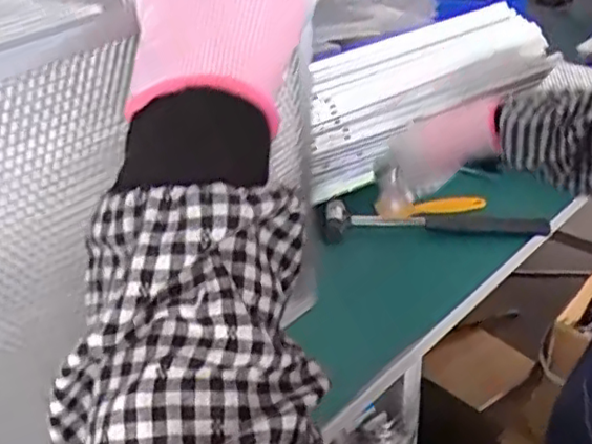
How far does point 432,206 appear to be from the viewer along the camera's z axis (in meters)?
0.776

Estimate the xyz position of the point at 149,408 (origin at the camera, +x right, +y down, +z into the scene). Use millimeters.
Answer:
(-49, 62, 226)

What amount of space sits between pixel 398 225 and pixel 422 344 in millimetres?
172

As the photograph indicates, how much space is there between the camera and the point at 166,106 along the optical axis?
0.268 meters

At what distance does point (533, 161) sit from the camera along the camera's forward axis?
1.843 feet

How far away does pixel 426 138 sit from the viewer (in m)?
0.645

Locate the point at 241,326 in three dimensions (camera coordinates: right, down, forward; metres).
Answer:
(-0.019, 0.036, 0.234)

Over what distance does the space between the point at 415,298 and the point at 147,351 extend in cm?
52.9

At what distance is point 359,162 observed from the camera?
2.541ft

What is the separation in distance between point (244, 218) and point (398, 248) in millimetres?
502

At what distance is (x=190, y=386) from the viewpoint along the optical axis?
9.22 inches

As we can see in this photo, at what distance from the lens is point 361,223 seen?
74.5 centimetres

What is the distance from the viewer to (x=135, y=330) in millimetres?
241

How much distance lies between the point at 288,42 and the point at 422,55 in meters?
0.632

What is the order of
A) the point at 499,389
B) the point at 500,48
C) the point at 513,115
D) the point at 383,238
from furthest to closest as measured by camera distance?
1. the point at 499,389
2. the point at 500,48
3. the point at 383,238
4. the point at 513,115

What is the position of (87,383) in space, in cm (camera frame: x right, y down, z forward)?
(-8.0, 6.2, 25.9)

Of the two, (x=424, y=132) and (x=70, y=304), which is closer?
(x=70, y=304)

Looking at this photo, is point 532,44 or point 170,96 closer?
point 170,96

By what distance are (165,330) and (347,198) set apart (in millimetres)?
539

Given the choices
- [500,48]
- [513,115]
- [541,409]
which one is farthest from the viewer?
[500,48]

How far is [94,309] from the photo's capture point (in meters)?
0.273

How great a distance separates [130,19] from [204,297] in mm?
148

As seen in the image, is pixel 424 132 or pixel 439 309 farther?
pixel 439 309
